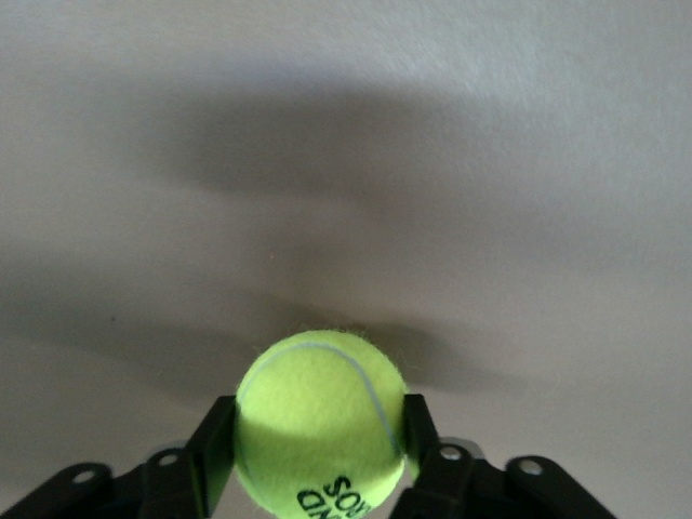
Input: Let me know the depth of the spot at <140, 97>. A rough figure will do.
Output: 15 cm
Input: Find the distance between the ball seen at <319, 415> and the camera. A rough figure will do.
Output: 13 cm
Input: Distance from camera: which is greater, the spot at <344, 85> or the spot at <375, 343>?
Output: The spot at <375, 343>
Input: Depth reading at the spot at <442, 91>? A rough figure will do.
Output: 14 cm
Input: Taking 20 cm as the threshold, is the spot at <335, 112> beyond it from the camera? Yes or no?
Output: No
